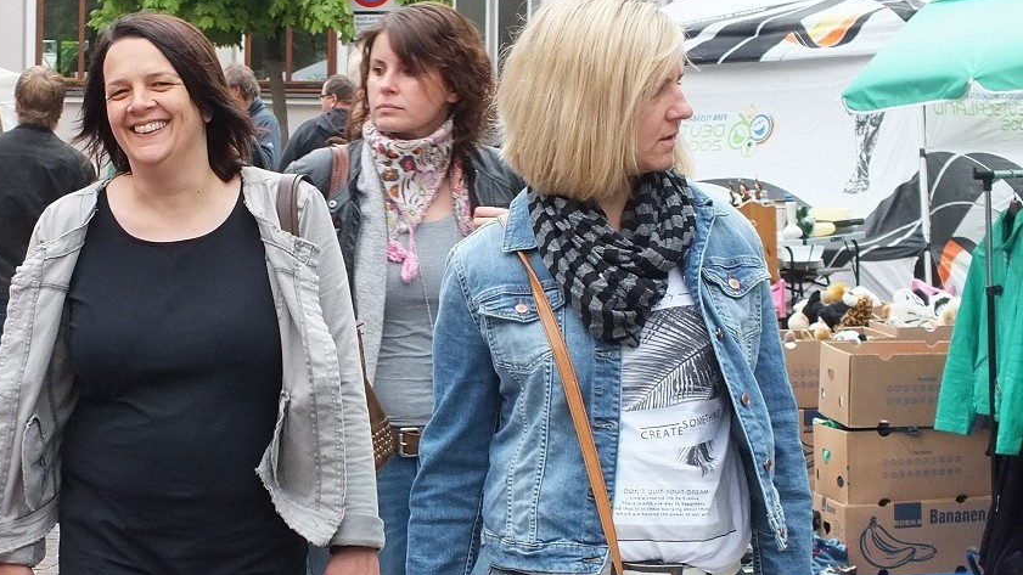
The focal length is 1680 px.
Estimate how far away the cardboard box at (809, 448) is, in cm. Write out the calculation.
Edge pixels: (813, 408), (810, 479)
Real size ≈ 35.8 cm
Size in the image = sqrt((813 - 810)^2 + (479 - 408)^2) = 71 px
Depth = focal length * real size / size in the image = 1680 * 35.8 / 71 = 847.1 cm
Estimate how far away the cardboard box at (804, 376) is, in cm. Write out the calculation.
Edge pixels: (802, 336), (799, 410)
Real size ≈ 36.6 cm
Size in the image = sqrt((802 - 799)^2 + (410 - 336)^2) = 74 px
Depth = focal length * real size / size in the image = 1680 * 36.6 / 74 = 830.9 cm
